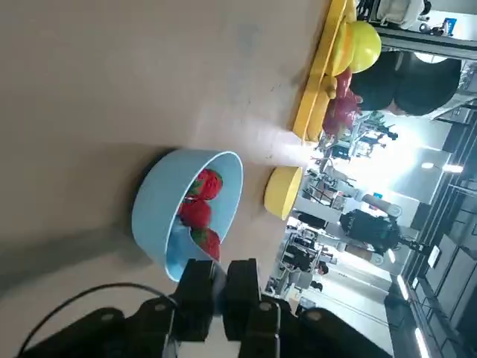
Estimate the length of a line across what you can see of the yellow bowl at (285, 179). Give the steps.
Real size ≈ 10.0 cm
Opposite edges: (272, 213), (290, 167)
Apparent size = sqrt((290 - 272)^2 + (213 - 167)^2) = 49 px
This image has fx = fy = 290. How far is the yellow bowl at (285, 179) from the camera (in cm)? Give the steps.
Depth = focal length * real size / apparent size = 290 * 10.0 / 49 = 59.2 cm
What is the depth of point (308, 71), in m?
0.586
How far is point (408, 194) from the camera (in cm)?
621.9
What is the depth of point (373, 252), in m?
2.363
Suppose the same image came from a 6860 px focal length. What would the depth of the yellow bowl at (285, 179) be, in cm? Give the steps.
Depth = focal length * real size / apparent size = 6860 * 10.0 / 49 = 1400.0 cm
